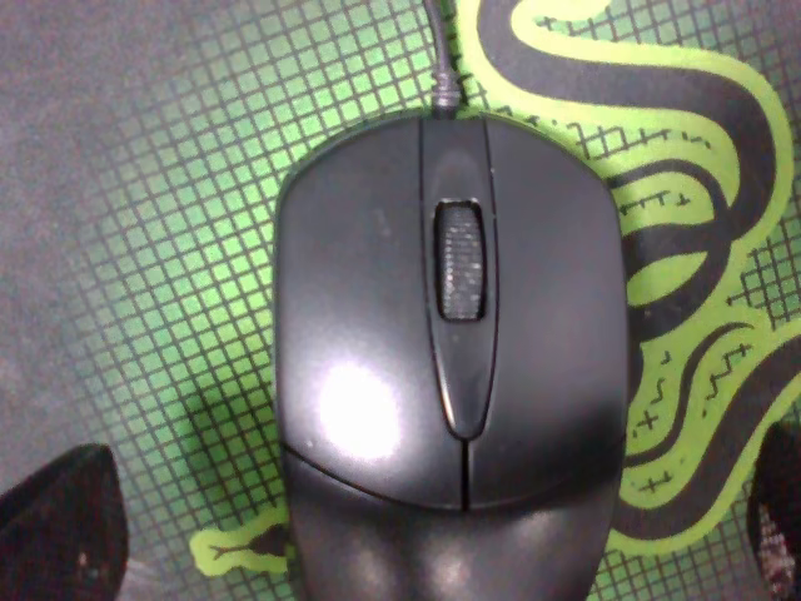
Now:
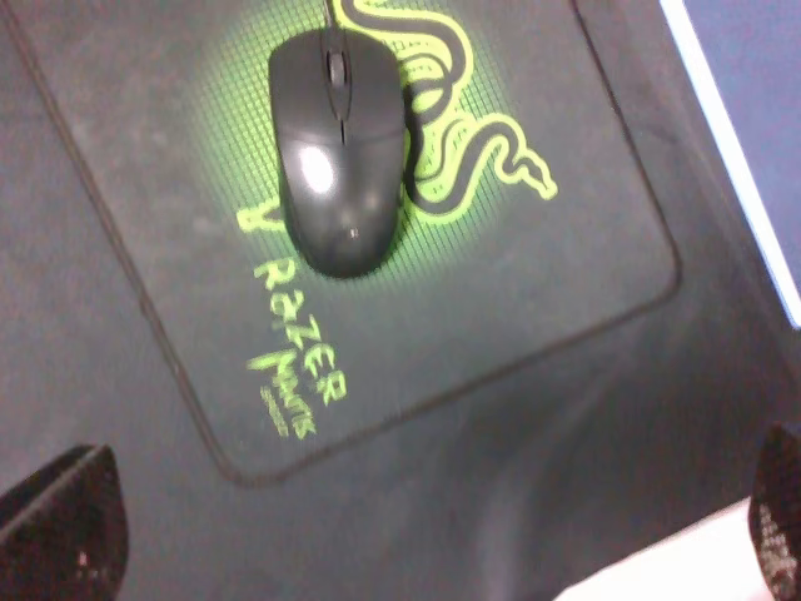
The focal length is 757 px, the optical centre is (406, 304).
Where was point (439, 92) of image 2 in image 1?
[697, 257]
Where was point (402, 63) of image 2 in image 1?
[617, 184]
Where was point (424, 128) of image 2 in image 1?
[646, 343]
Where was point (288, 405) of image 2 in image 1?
out of view
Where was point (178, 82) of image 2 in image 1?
[40, 226]
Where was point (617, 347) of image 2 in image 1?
out of view
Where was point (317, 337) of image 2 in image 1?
out of view
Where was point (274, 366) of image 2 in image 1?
out of view
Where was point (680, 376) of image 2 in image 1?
out of view
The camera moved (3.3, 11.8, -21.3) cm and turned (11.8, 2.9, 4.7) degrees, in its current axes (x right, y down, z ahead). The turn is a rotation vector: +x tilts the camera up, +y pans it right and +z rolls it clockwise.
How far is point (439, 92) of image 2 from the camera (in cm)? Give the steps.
Same point in image 1: (697, 257)
Lens distortion: small
Corrected for the turn = (697, 257) rotated by (-11.8, -2.9, -4.7) degrees = (657, 391)
Parallax in y = 391 - 92 = 299 px
Pixels from centre = 391 - 304 = 87 px
Depth = (focal length * move down - pixels from centre * move ahead) / parallax = (757 * 11.8 - 87 * (-21.3)) / 299 = (8932.6 - (-1853.1)) / 299 = 10785.7 / 299 = 36.1 cm
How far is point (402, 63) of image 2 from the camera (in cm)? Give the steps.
Same point in image 1: (617, 184)
Lens distortion: small
Corrected for the turn = (617, 184) rotated by (-11.8, -2.9, -4.7) degrees = (570, 326)
Parallax in y = 326 - 63 = 263 px
Pixels from centre = 326 - 304 = 22 px
Depth = (focal length * move down - pixels from centre * move ahead) / parallax = (757 * 11.8 - 22 * (-21.3)) / 263 = (8932.6 - (-468.6)) / 263 = 9401.2 / 263 = 35.7 cm
